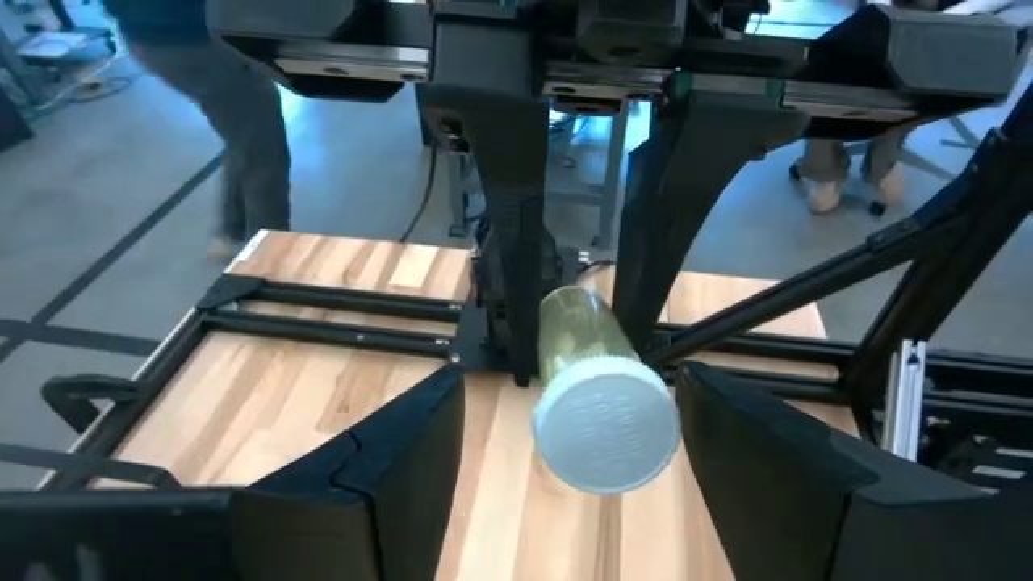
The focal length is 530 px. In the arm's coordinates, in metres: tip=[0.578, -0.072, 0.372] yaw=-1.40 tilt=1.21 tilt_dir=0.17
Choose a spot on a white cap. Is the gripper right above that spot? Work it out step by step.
White cap: pixel (604, 418)
Where the gripper would land: (569, 386)
Gap right in the image ≈ 0.005 m
Gap up in the image ≈ -0.011 m
Image right, in the arm's axes = (cos(yaw), sin(yaw)) = (cos(-1.40), sin(-1.40)) = (0.170, -0.985)
Image up, in the arm's axes = (-sin(yaw), cos(yaw)) = (0.985, 0.170)
Move = gap right · image right + gap up · image up = 0.005 · (0.170, -0.985) + (-0.011) · (0.985, 0.170) = (-0.010, -0.007) m
Goal = tip + move = (0.578, -0.072) + (-0.010, -0.007) = (0.568, -0.079) m
Distance to move = √((-0.010)² + (-0.007)²) = 0.012 m
Lined up (within 0.02 m)? 0.012 < 0.02, so yes
